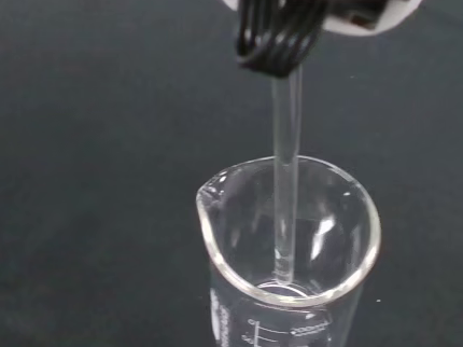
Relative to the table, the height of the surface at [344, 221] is eight centimetres.
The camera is thirty-one centimetres above the table.
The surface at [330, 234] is seven centimetres above the table.
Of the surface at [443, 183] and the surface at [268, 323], the surface at [268, 323] is higher.
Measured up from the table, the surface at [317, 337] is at six centimetres.
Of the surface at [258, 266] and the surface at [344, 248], the surface at [258, 266] is lower.
